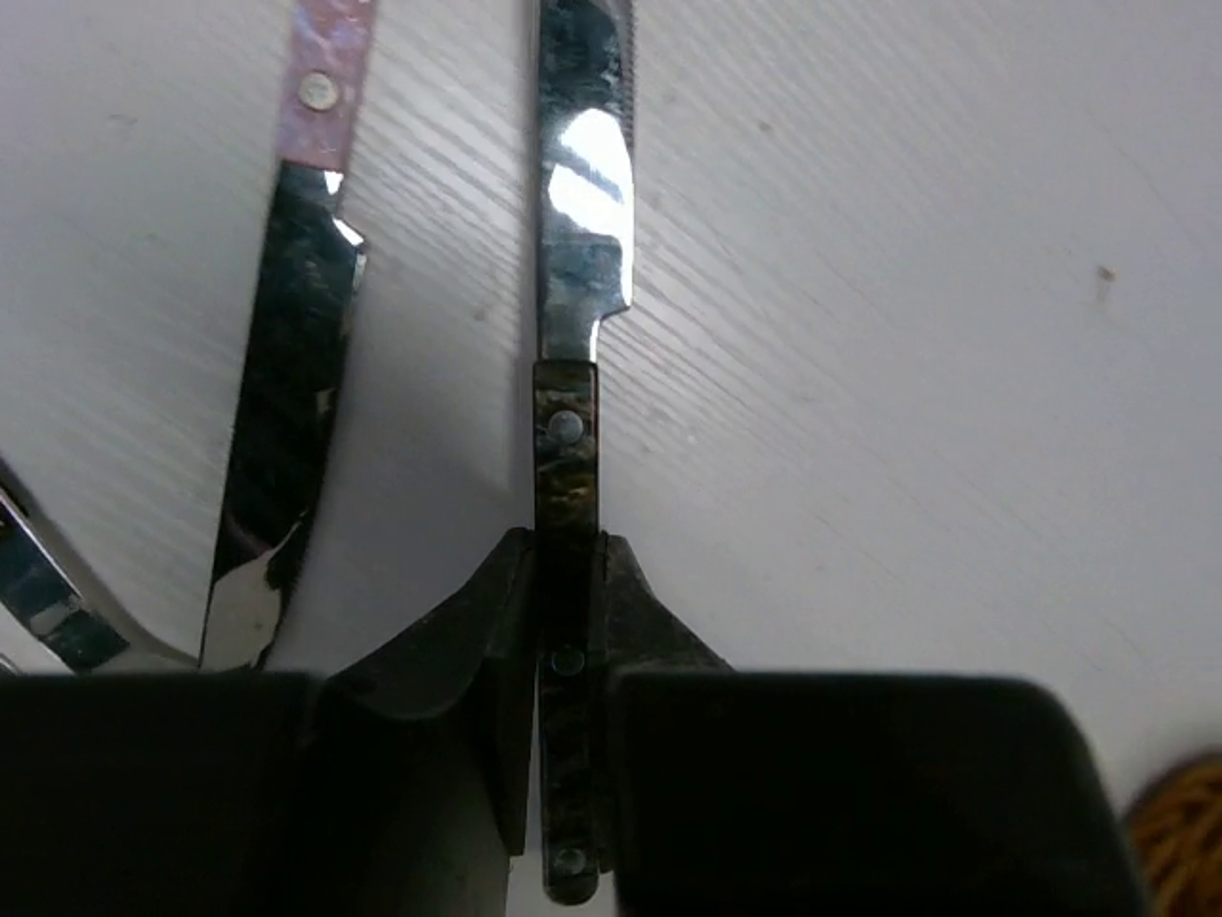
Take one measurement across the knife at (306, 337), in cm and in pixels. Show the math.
Physical size ≈ 1.7 cm
Opposite edges: (251, 329), (347, 343)
Size in pixels = √((347 - 251)² + (343 - 329)²) = 97 px
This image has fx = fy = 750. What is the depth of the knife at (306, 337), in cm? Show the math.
Depth = focal length · physical size / size in pixels = 750 · 1.7 / 97 = 13.1 cm
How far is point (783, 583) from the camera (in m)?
0.167
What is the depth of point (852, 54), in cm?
14.4
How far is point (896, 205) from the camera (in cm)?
15.2
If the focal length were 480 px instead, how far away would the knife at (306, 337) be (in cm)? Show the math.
Depth = focal length · physical size / size in pixels = 480 · 1.7 / 97 = 8.4 cm
